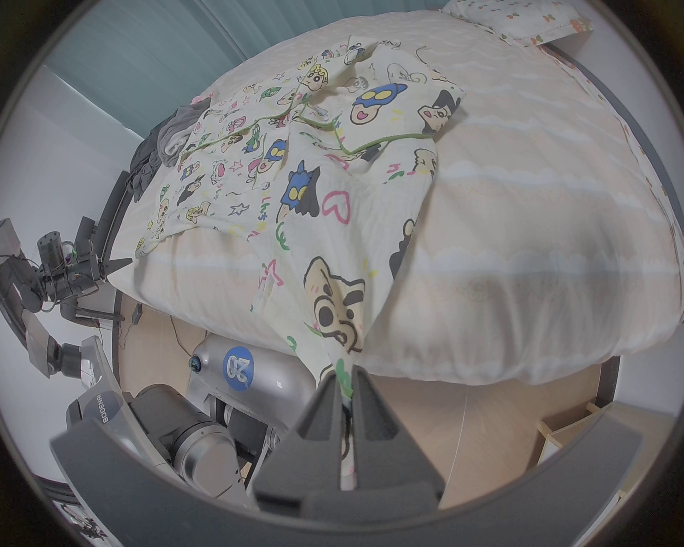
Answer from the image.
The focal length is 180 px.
Which of these two is further from the camera: the spot at (x=259, y=166), the spot at (x=351, y=147)?
=> The spot at (x=259, y=166)
camera to the spot at (x=460, y=176) distance pls
No need to be exact.
=> 121 millimetres
Guess how far the spot at (x=256, y=184) is from the lens. No need to be exact.
=> 179 millimetres
